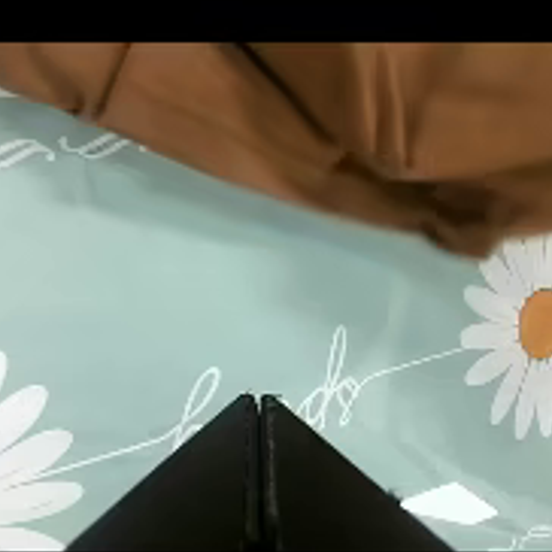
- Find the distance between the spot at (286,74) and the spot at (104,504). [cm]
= 18.3
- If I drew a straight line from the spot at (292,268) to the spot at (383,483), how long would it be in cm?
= 11.2
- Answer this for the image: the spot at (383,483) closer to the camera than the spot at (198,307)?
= No
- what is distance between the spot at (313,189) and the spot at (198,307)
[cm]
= 7.3
